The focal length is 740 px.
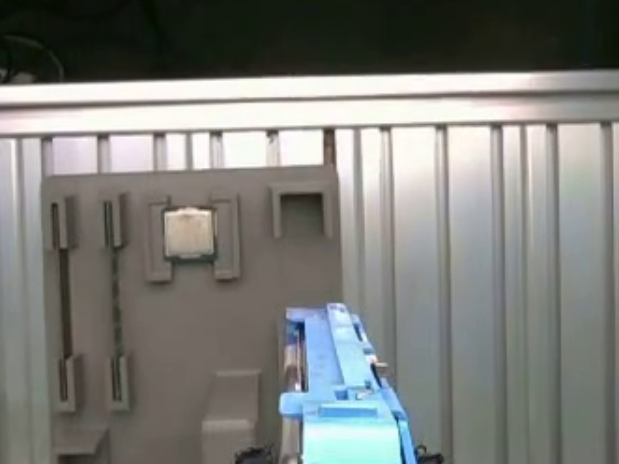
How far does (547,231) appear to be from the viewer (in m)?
0.529

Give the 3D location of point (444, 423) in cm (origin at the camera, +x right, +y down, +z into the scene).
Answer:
(9.6, 13.7, 53.5)

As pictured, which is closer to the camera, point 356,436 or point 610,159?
point 356,436

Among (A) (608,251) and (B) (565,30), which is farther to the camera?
(B) (565,30)

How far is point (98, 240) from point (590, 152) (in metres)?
0.350

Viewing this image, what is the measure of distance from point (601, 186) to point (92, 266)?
1.186 feet

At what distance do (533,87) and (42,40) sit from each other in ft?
3.376

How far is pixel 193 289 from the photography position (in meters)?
0.511

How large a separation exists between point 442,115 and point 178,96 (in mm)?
185

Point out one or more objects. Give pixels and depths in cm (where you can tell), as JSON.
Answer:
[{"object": "ribbed metal table", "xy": [591, 309], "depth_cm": 53.4}, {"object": "grey fixture plate", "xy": [189, 328], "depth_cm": 51.4}, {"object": "disk", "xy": [330, 356]}]

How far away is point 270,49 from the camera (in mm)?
1300

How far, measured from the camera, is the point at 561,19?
131.1cm

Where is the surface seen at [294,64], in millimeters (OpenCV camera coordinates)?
(-27, -297, 1306)

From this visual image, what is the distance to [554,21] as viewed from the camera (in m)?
1.311

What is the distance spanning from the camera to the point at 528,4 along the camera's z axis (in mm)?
1306

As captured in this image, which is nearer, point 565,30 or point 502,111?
point 502,111

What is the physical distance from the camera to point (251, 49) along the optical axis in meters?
1.299

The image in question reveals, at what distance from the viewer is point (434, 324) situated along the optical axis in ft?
1.739
